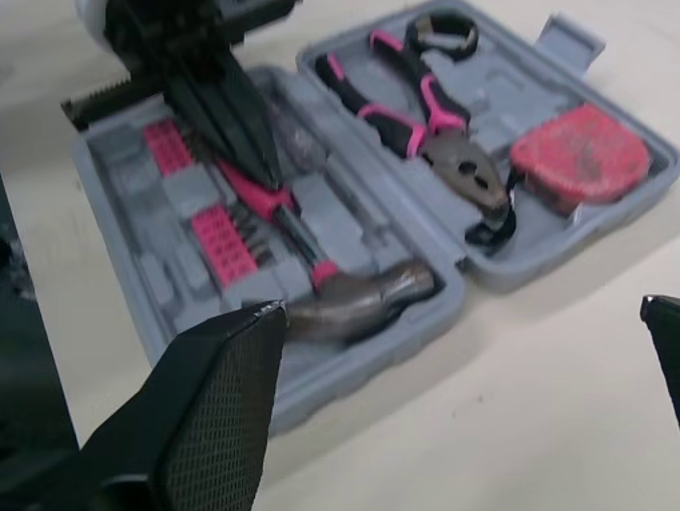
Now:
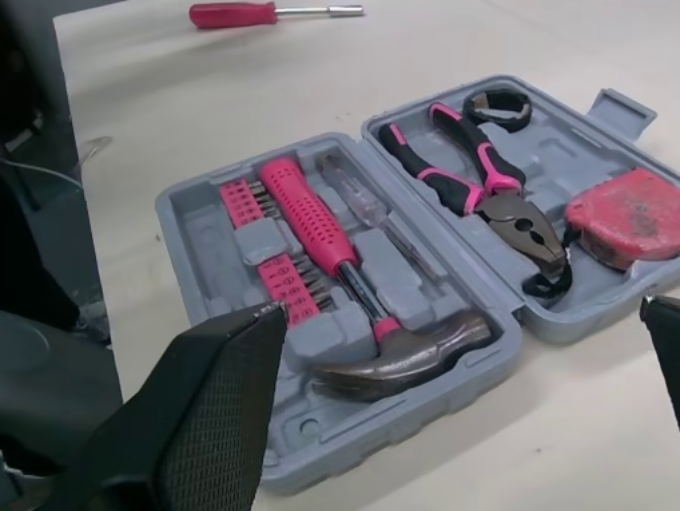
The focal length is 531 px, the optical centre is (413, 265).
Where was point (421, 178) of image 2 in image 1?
[362, 116]
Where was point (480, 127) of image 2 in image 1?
[423, 58]
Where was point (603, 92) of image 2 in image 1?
[552, 19]
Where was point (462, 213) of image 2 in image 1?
[405, 155]
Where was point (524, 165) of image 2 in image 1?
[469, 101]
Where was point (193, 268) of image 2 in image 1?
[119, 223]
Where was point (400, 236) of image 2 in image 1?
[339, 182]
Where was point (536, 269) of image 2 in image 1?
[479, 216]
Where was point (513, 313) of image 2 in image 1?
[456, 264]
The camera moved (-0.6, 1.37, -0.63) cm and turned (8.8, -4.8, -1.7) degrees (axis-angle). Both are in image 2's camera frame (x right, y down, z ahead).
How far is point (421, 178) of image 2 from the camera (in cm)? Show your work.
Match in image 1: (362, 116)
Lens distortion: small
Without the rotation = (362, 116) rotated by (-8.8, 4.8, 1.7) degrees = (411, 201)
Shift in y = 201 − 178 = 23 px
Pixels from centre = 201 − 265 = -64 px
Depth = (focal length × move down − pixels from centre × move ahead) / shift = (531 × 1.37 − (-64) × (-0.63)) / 23 = (727.47 − 40.32) / 23 = 687.15 / 23 = 29.9 cm
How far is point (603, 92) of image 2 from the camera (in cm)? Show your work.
Match in image 1: (552, 19)
Lens distortion: small
Without the rotation = (552, 19) rotated by (-8.8, 4.8, 1.7) degrees = (597, 112)
Shift in y = 112 − 92 = 20 px
Pixels from centre = 112 − 265 = -153 px
Depth = (focal length × move down − pixels from centre × move ahead) / shift = (531 × 1.37 − (-153) × (-0.63)) / 20 = (727.47 − 96.39) / 20 = 631.08 / 20 = 31.6 cm
